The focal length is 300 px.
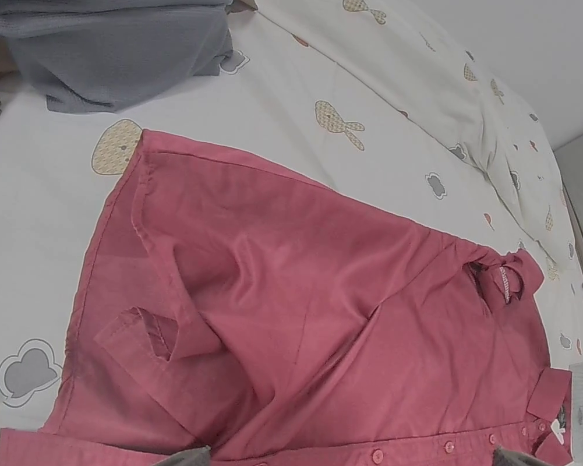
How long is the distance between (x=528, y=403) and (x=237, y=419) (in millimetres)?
418

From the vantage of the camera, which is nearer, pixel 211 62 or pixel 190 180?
pixel 190 180

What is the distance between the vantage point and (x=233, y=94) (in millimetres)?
327

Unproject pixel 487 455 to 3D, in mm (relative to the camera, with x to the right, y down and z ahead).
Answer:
(216, 242, 230)

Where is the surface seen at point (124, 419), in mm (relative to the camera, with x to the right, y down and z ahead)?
(-102, 101, 146)

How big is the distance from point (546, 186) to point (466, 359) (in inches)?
24.36

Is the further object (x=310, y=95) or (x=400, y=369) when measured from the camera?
(x=310, y=95)

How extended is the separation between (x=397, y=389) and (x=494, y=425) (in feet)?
0.578

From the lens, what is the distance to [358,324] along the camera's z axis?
23.2 centimetres

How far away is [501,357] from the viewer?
31.6 cm

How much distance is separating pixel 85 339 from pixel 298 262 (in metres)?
0.157

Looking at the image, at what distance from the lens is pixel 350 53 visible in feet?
1.555

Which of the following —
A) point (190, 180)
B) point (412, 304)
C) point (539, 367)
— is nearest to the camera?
point (190, 180)

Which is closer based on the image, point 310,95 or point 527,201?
point 310,95

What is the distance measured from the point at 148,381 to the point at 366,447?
0.552 ft

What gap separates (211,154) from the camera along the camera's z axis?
0.689 feet

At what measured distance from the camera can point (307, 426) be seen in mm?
182

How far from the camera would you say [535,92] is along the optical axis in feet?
2.874

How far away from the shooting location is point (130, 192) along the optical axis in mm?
225

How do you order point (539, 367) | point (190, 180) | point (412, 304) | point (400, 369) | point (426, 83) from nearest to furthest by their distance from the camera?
point (190, 180)
point (400, 369)
point (412, 304)
point (539, 367)
point (426, 83)

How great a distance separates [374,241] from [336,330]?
0.086 metres

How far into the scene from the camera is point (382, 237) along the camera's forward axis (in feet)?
0.846

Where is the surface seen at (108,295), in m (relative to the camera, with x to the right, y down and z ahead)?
(-0.121, 0.035, 0.185)
